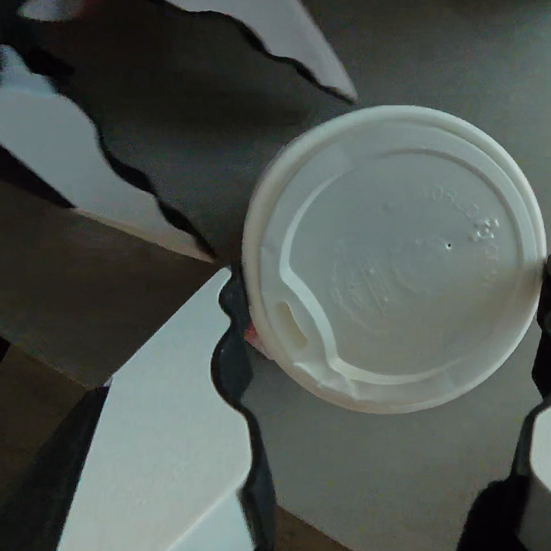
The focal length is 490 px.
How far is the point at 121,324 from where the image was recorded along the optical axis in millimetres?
268

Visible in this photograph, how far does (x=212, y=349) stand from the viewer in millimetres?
100

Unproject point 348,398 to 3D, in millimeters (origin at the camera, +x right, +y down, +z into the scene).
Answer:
(22, 36, 136)

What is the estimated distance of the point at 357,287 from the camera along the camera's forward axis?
0.134 meters

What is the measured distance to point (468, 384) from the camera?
133 mm

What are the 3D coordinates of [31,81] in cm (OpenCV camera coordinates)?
(-6.9, -5.6, 17.2)

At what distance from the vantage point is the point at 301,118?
241 mm

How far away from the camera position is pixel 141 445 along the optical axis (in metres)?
0.081

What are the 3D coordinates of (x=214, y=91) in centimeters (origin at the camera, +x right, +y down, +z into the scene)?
(-2.4, -8.3, 24.4)

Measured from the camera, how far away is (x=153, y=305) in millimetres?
264

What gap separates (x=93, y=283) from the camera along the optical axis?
266 mm

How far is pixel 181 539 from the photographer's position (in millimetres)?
65
